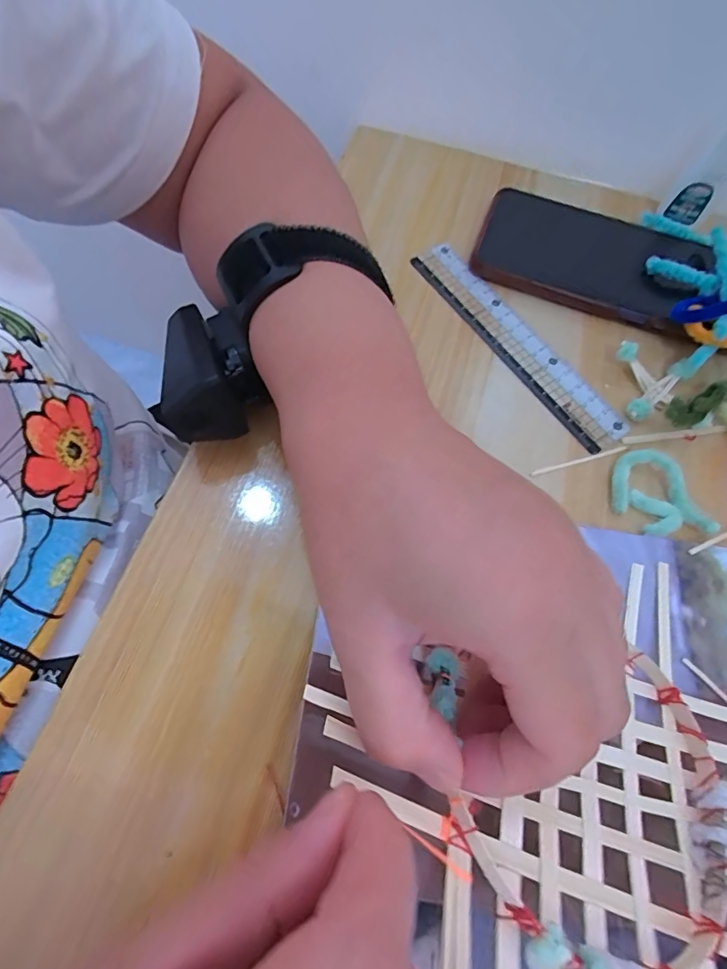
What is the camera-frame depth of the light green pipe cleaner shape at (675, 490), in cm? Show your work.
Opposite edges: (614, 463), (719, 529)
Real size across the view ≈ 5.9 cm
Size in pixels = √((719 − 614)² + (529 − 463)²) = 124 px
Focal length ≈ 470 px
Distance from the camera = focal length × real size / size in pixels = 470 × 5.9 / 124 = 22.4 cm
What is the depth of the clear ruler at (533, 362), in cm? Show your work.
Opposite edges: (428, 251), (615, 445)
Real size across the view ≈ 15.3 cm
Size in pixels = √((615 − 428)² + (445 − 251)²) = 269 px
Distance from the camera = focal length × real size / size in pixels = 470 × 15.3 / 269 = 26.7 cm
